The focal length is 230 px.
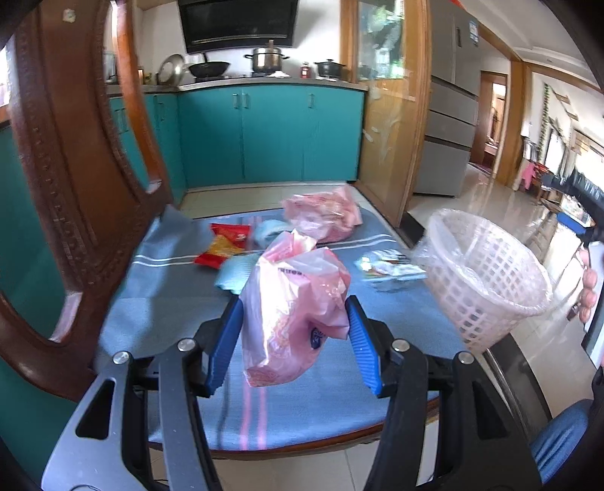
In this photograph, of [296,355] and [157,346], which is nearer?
[296,355]

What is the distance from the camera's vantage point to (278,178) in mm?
1619

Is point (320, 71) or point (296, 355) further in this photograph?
point (320, 71)

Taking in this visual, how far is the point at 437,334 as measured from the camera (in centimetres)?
21.9

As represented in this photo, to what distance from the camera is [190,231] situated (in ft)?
1.31

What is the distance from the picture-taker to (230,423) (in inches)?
5.77

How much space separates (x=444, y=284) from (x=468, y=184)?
282.7 centimetres

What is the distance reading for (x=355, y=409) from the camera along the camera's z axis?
16.1 cm

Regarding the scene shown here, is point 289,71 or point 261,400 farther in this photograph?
point 289,71

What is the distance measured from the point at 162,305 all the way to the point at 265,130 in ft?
4.61

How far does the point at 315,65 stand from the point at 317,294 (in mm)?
2107

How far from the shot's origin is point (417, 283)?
0.29 metres

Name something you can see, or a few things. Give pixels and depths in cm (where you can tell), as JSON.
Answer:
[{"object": "blue striped seat cushion", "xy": [170, 302], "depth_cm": 26.6}, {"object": "crumpled pink plastic bag", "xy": [298, 321], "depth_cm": 9.0}, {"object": "white lattice basket", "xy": [487, 279]}, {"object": "grey fridge", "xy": [449, 132], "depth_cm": 135.2}, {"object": "shiny wrapper", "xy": [389, 268], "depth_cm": 25.5}, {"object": "red snack wrapper", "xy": [223, 246], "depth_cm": 32.9}]

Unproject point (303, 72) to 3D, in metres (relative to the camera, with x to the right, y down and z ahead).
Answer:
(0.093, -1.402, 1.531)

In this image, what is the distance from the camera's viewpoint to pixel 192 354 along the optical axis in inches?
2.68

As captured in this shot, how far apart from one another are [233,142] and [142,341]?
4.755 feet

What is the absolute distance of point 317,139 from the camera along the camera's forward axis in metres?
1.49

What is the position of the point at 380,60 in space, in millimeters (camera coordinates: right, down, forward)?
(585, -1214, 1101)
